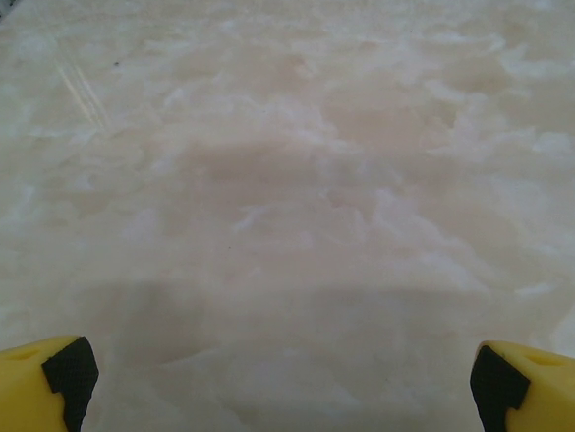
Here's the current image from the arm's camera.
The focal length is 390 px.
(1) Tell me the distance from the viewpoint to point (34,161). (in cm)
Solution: ~20.7 cm
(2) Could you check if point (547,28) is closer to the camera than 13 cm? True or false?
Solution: False
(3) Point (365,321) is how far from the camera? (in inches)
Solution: ~5.7 in
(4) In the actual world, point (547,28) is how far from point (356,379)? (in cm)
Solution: ~25.6 cm
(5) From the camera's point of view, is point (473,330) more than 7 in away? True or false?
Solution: False
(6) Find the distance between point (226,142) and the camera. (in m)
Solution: ~0.207 m
